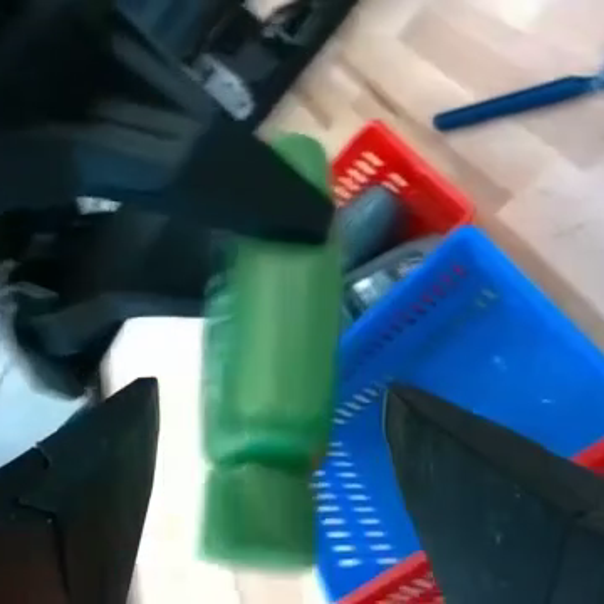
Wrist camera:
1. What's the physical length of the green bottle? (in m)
Roughly 0.059 m.
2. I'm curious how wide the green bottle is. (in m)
Roughly 0.024 m.
